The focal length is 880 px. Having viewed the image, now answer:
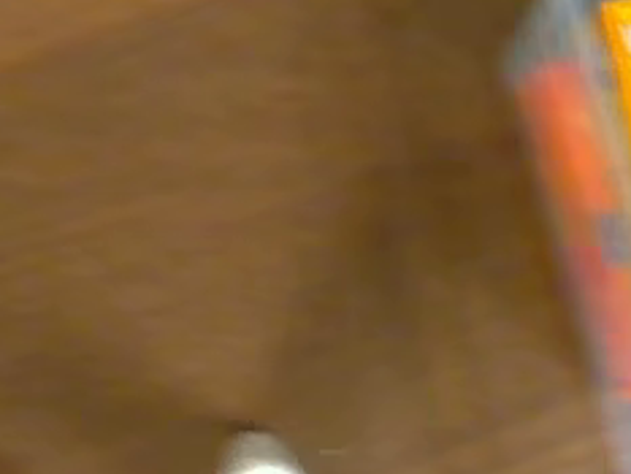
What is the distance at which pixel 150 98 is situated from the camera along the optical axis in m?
0.400

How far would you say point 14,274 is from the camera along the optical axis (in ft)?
1.265

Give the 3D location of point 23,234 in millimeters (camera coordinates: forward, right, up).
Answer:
(388, -132, 1)

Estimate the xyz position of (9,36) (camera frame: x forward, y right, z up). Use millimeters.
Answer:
(400, -143, 94)

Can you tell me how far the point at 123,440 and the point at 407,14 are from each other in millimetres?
233

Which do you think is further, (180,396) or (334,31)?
(334,31)

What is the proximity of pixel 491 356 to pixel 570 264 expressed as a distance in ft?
0.175

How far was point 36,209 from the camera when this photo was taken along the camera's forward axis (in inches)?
15.35

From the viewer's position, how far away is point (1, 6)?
40.1cm

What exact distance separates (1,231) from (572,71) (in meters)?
0.250

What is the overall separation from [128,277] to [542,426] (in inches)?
7.61

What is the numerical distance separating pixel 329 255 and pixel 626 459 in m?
0.156

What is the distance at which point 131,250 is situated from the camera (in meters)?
0.391

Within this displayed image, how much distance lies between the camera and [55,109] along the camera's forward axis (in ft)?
1.301

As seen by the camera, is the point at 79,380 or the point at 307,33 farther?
the point at 307,33

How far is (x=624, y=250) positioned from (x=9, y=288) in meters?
0.256

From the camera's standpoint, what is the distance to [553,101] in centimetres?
36.2

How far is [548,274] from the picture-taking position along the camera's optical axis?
402 mm

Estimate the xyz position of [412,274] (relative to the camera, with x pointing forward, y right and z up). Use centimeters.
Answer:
(39.8, 4.3, -1.7)

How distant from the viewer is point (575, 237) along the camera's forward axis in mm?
379
